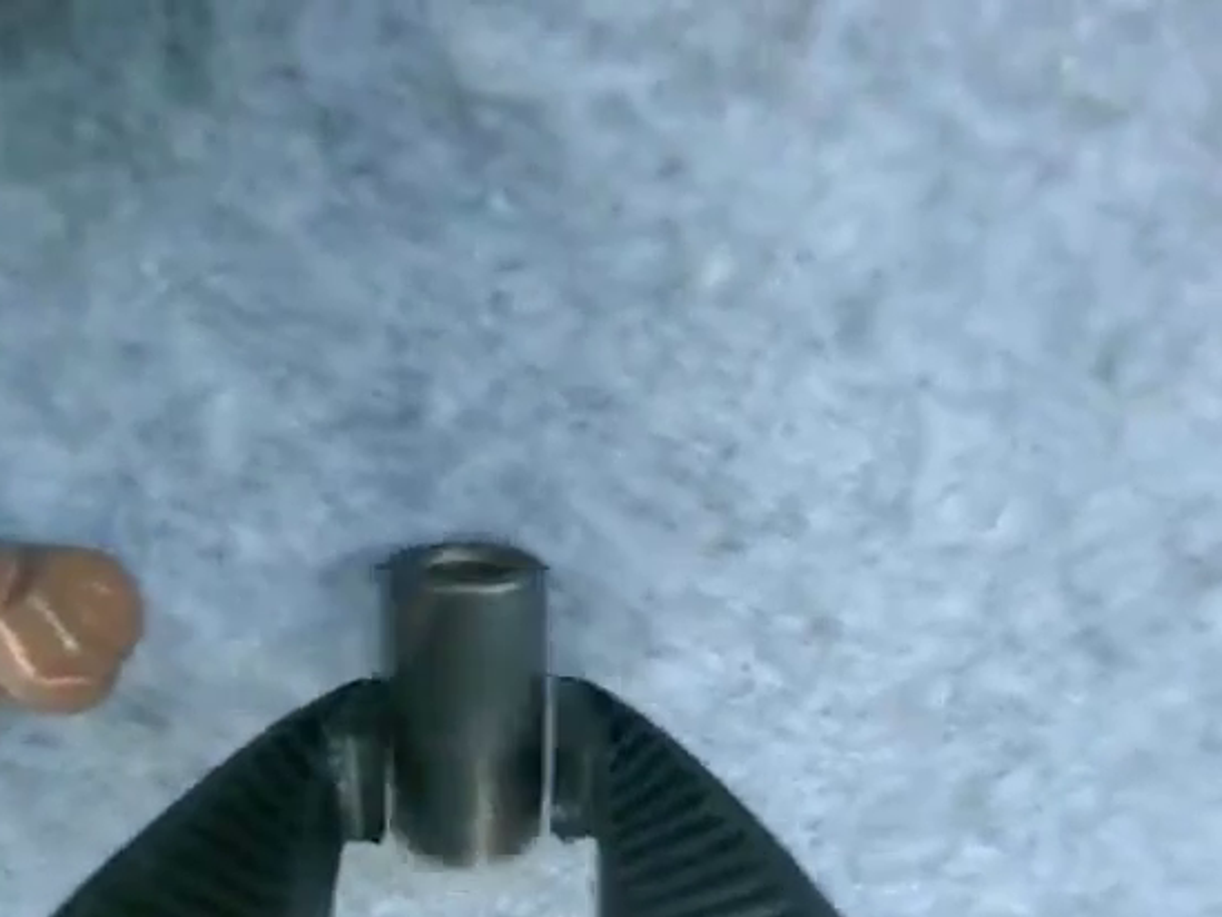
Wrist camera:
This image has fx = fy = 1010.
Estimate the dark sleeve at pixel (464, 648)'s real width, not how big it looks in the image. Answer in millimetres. 17
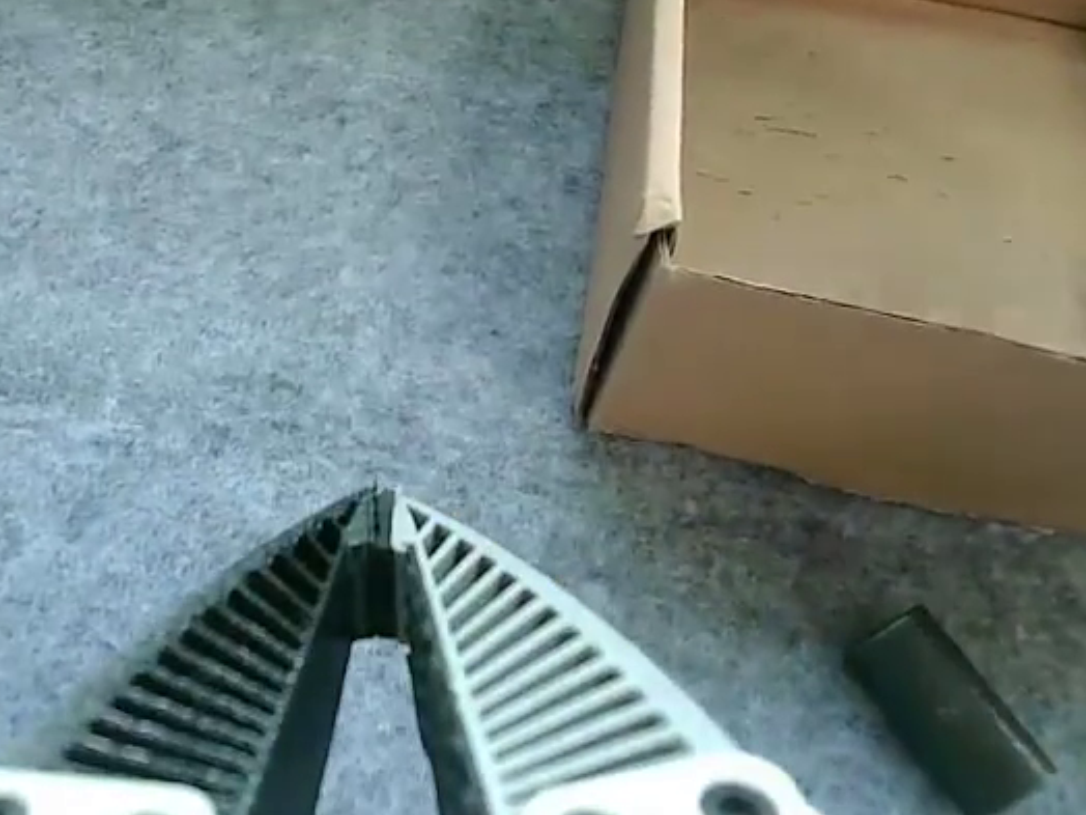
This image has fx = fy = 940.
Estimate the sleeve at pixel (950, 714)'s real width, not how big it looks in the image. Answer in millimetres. 18
